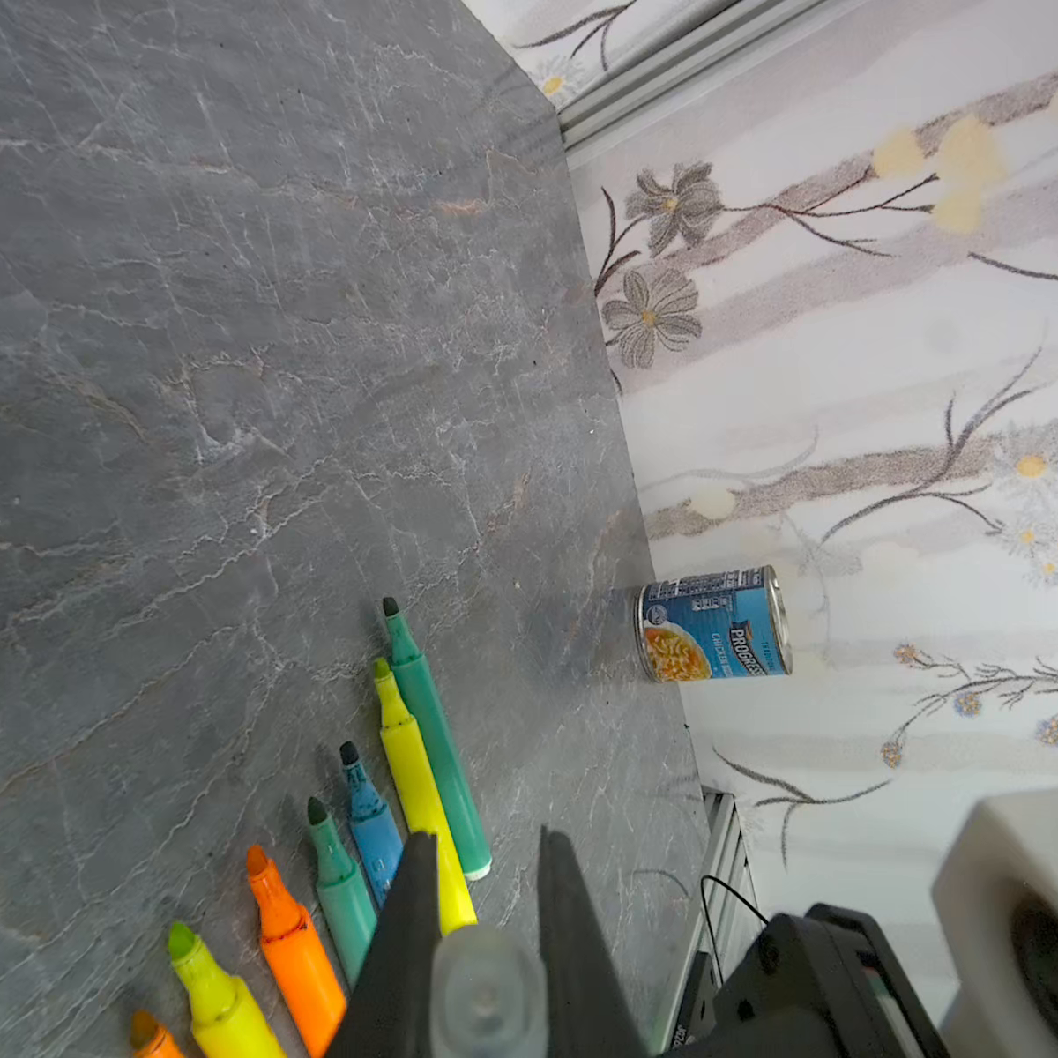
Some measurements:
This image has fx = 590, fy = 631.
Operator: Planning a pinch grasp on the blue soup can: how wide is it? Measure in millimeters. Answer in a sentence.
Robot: The estimated width of the blue soup can is 110 mm.
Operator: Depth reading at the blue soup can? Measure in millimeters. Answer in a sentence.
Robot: From the viewpoint of this photo, the blue soup can is 476 mm away.
